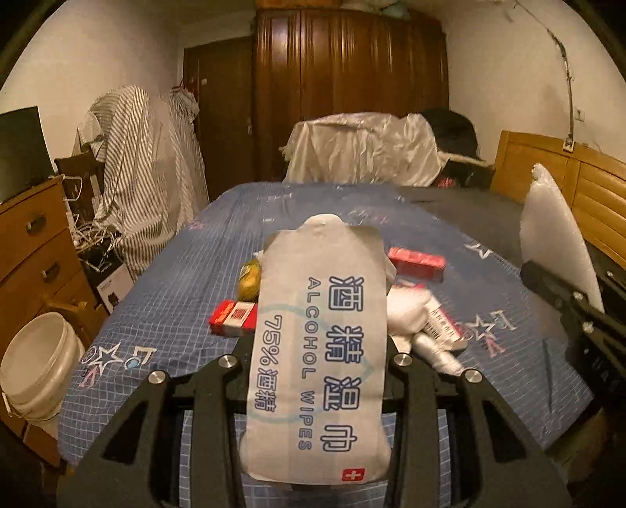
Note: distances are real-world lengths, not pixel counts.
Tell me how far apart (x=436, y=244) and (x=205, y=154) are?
2513 millimetres

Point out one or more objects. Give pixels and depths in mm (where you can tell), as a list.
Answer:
- white bucket (39, 360)
- blue checked bed (176, 281): 429 mm
- foam wrap (552, 234)

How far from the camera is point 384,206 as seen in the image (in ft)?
3.046

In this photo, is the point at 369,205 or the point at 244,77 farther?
the point at 244,77

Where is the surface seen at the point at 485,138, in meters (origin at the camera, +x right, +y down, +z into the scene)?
(1.428, -1.013, 1.445)

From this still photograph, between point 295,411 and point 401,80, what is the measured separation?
2.521 metres

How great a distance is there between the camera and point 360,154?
59.55 inches

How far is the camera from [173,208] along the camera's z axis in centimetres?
130.5

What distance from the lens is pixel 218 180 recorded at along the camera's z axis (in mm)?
2419

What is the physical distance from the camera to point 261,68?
5.134 feet

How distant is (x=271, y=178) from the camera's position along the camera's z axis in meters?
2.038

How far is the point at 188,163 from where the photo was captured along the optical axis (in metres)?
1.632

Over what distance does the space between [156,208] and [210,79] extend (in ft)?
6.075

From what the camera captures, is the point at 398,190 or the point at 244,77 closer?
the point at 398,190

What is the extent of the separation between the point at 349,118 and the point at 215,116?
1487 mm

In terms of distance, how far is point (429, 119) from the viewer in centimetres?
157.1

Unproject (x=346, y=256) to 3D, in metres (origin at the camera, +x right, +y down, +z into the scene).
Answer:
(0.012, -0.001, 0.092)

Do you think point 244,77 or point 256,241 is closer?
point 256,241
